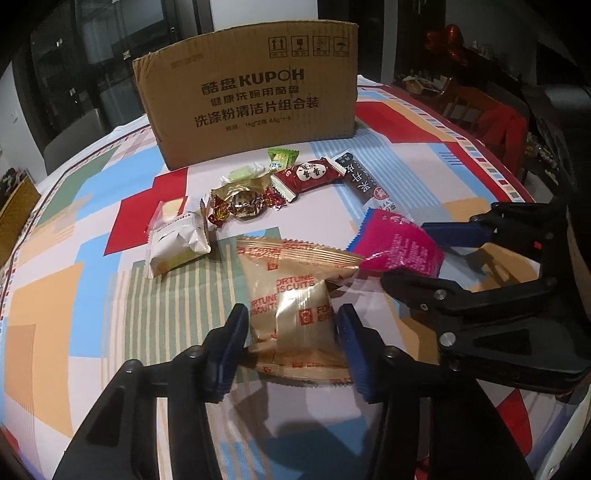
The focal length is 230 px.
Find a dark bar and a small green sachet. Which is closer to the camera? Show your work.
Dark bar: at (366, 185), depth ≈ 17.3 cm
Small green sachet: at (283, 159), depth ≈ 20.3 cm
Depths: 17.3 < 20.3
Closer: dark bar
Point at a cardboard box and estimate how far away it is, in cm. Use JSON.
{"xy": [251, 96], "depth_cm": 18.5}
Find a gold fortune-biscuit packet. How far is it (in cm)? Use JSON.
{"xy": [296, 299], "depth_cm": 9.5}
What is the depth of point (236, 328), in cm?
9.4
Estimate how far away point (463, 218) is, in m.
0.169
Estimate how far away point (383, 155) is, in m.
0.230
